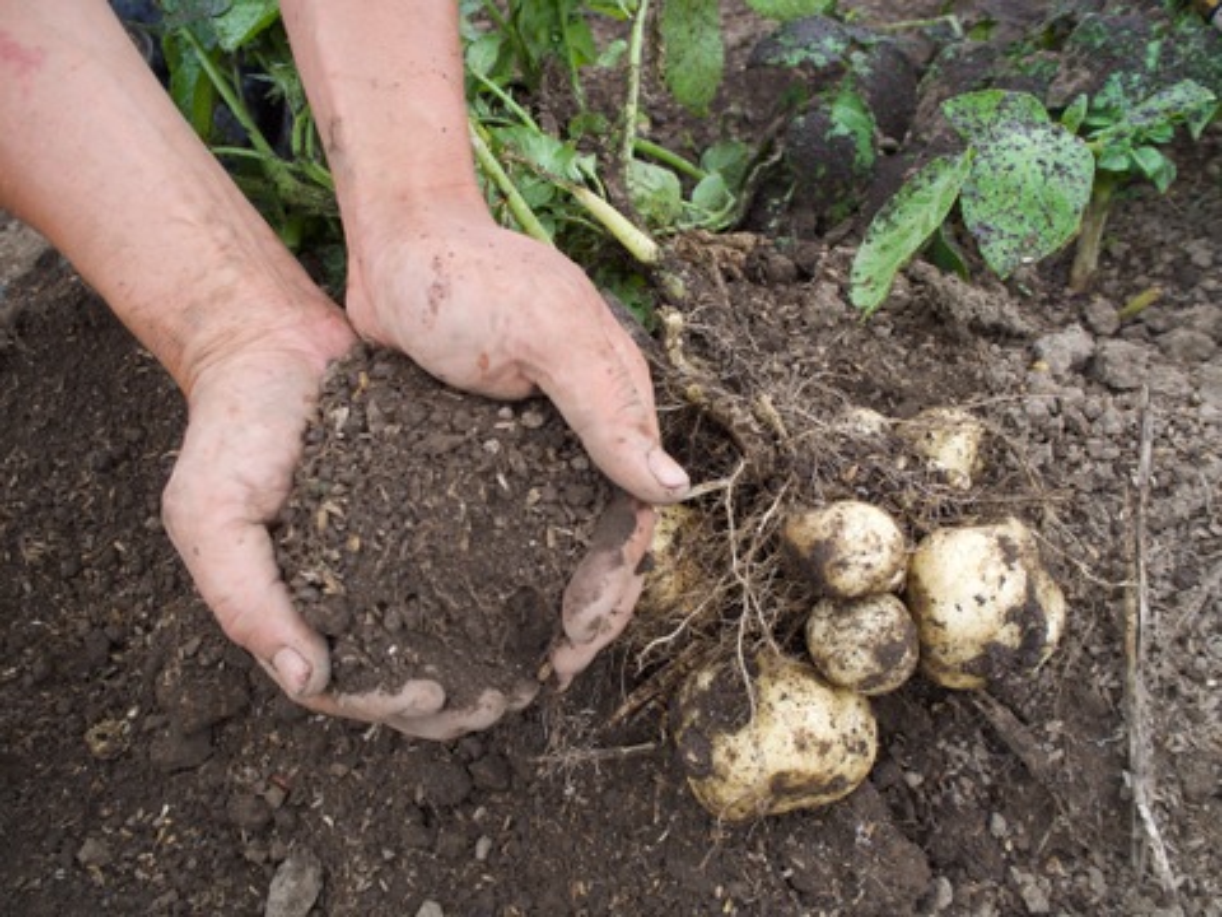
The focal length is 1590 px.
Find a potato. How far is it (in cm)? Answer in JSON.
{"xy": [770, 739], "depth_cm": 66.4}
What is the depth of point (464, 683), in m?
0.635
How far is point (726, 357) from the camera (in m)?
0.746
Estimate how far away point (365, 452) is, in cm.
64.2
